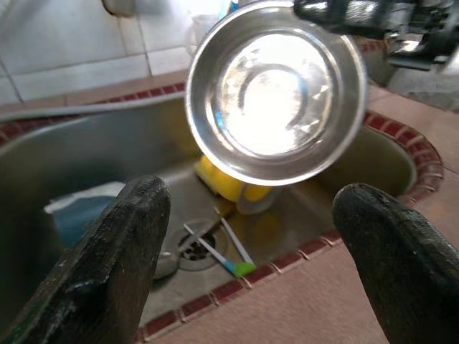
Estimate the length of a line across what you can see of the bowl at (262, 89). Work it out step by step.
Actual size ≈ 15.6 cm
Opposite edges: (198, 50), (349, 144)
Size in pixels = √((349 - 198)² + (144 - 50)²) = 178 px
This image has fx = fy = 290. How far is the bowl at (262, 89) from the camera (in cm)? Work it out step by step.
Distance = focal length × actual size / size in pixels = 290 × 15.6 / 178 = 25.4 cm
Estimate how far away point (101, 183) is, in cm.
42.9
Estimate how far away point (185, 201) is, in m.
0.459
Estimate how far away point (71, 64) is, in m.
0.418
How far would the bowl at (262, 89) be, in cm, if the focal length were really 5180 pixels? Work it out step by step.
Distance = focal length × actual size / size in pixels = 5180 × 15.6 / 178 = 454.0 cm
